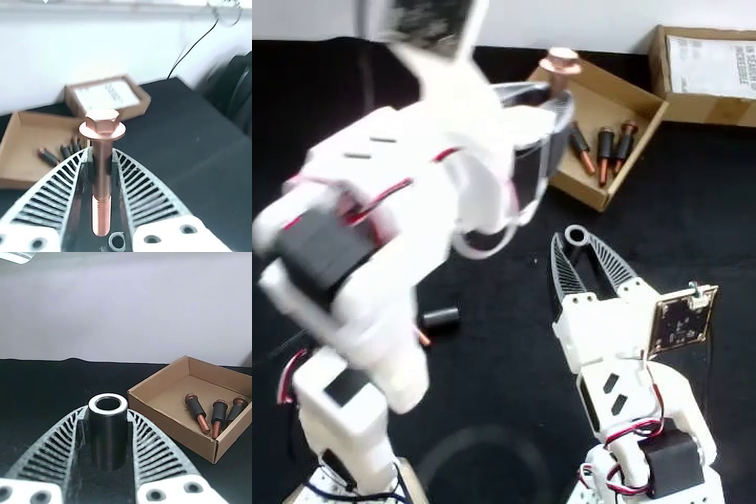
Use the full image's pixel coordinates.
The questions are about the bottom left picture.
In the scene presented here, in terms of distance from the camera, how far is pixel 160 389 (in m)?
0.432

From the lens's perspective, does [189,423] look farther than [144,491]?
Yes

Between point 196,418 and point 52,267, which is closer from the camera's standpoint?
point 196,418

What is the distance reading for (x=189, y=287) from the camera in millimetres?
432

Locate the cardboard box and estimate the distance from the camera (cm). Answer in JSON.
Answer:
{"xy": [173, 393], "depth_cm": 43.0}

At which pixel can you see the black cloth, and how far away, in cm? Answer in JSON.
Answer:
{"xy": [11, 388], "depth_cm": 52.5}

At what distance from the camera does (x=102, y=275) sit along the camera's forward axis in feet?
1.509

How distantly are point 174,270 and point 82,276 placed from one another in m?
0.179

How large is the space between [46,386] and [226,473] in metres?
0.384

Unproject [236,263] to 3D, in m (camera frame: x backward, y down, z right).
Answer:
(-0.395, -0.185, 0.178)

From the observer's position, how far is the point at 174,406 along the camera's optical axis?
403mm

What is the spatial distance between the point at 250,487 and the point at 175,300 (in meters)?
0.322

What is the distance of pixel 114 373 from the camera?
537 mm

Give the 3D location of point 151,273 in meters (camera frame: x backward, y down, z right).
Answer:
(-0.436, -0.190, 0.046)

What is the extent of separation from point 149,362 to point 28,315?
30.4 cm

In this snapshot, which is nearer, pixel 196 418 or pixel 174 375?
pixel 196 418

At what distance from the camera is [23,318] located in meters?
0.560

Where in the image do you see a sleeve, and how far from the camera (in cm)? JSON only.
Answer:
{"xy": [108, 436], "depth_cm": 12.0}

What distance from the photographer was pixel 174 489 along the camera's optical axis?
77mm

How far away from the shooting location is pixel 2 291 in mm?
534
